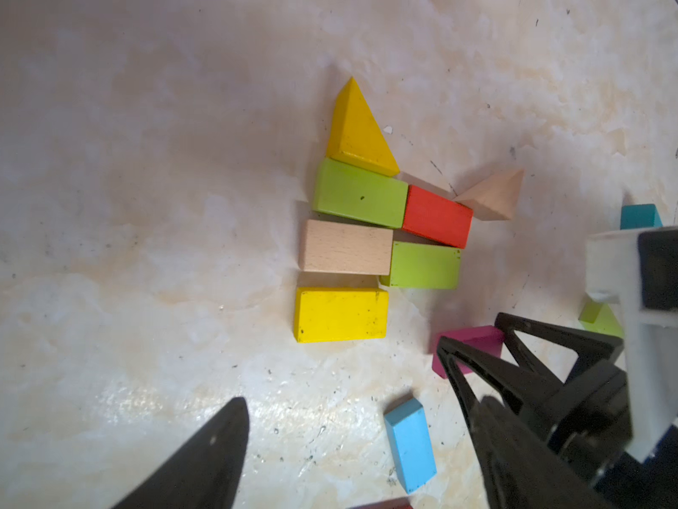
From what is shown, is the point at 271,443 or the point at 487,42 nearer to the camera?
the point at 271,443

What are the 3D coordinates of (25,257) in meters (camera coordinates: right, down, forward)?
(-0.142, 0.001, 0.142)

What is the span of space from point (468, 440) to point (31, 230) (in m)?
0.32

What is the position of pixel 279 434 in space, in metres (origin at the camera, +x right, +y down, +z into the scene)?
(-0.038, 0.109, 0.188)

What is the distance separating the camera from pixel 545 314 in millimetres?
270

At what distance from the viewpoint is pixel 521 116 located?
241 mm

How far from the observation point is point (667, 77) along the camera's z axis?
31.9 centimetres

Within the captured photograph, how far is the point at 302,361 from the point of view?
19.1cm

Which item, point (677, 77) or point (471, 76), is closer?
point (471, 76)

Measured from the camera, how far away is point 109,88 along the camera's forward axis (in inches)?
5.80

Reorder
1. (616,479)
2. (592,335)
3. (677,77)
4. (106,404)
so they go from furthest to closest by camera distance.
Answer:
(677,77) > (592,335) > (106,404) > (616,479)

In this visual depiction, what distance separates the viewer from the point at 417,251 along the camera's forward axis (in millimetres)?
198

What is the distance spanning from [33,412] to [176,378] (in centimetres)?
5.8

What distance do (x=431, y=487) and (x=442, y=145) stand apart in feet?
0.86

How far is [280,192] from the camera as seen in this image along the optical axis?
178 millimetres

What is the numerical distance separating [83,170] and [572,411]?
25.6cm

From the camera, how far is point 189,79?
15.8cm

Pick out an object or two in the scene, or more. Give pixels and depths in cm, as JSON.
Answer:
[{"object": "red block", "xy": [437, 216], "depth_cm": 20.1}, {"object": "yellow triangular block", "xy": [359, 128], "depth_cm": 16.1}, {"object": "lime green block", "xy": [359, 193], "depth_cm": 18.0}, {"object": "tan triangular block", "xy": [494, 196], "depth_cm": 20.0}]
